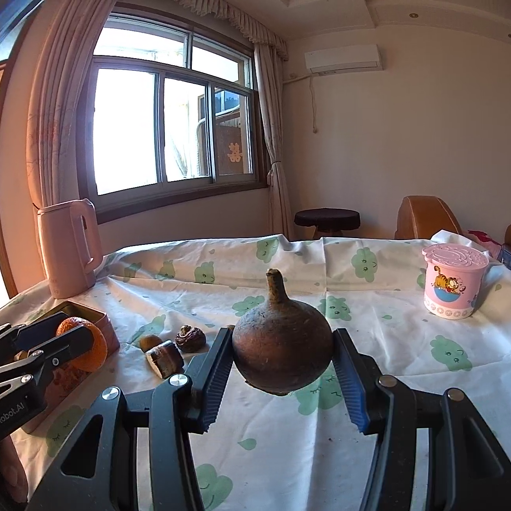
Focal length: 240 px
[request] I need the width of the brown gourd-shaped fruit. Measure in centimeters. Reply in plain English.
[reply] Measured across, the brown gourd-shaped fruit comes to 4.4 centimeters.
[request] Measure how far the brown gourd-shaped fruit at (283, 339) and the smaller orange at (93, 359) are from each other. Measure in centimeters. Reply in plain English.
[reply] Measured point to point, the brown gourd-shaped fruit at (283, 339) and the smaller orange at (93, 359) are 14.7 centimeters apart.
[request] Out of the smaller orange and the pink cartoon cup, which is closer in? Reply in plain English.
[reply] Of the pink cartoon cup and the smaller orange, the one nearer the lens is the smaller orange.
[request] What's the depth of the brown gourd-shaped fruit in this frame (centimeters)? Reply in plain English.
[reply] Relative to the camera, the brown gourd-shaped fruit sits at a depth of 9.5 centimeters.
